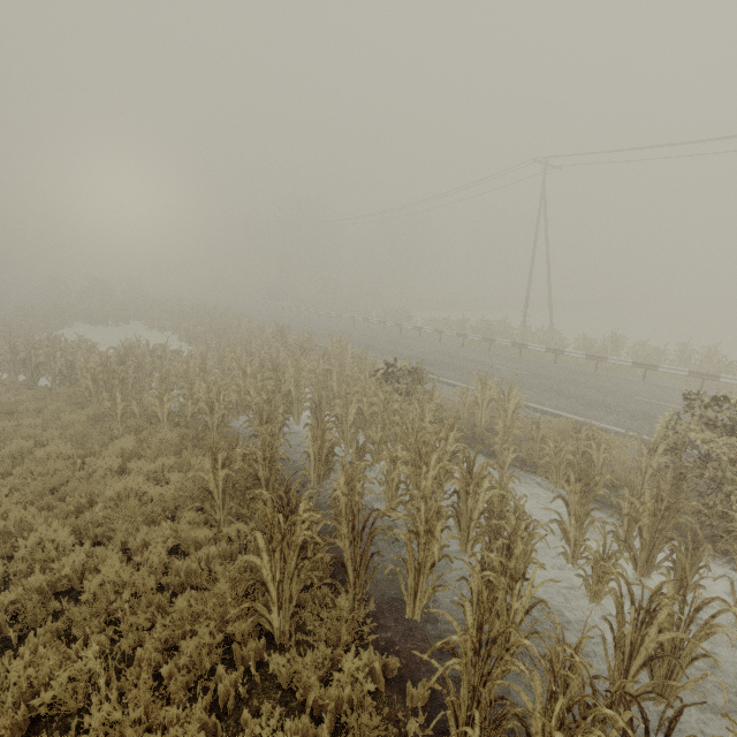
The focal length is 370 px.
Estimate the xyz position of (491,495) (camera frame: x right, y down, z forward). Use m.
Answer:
(2.03, 2.11, 6.11)

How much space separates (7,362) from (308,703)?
18913 mm

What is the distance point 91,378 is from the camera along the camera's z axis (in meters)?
11.8

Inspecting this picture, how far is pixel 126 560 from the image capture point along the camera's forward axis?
5.77 metres

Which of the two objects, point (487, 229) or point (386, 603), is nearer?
point (386, 603)

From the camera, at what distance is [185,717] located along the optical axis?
12.4 feet

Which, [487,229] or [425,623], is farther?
[487,229]

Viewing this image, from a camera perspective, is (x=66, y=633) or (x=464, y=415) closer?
(x=66, y=633)

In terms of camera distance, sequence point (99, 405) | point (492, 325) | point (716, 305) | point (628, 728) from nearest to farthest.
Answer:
point (628, 728) < point (99, 405) < point (492, 325) < point (716, 305)

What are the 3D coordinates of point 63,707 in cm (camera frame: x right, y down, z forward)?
(-317, 353, 384)

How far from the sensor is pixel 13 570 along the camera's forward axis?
17.6ft

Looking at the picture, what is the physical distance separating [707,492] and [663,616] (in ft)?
20.5

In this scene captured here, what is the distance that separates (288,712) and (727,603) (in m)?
4.72

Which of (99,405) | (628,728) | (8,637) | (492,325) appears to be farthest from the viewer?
(492,325)

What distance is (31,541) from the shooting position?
562 centimetres

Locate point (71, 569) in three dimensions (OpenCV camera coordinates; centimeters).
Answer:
(-446, 302, 554)

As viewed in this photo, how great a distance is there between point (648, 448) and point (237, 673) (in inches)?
318

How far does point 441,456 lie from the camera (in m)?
7.98

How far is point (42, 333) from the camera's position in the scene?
26406 mm

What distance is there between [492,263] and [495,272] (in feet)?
13.1

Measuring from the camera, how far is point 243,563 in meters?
5.80
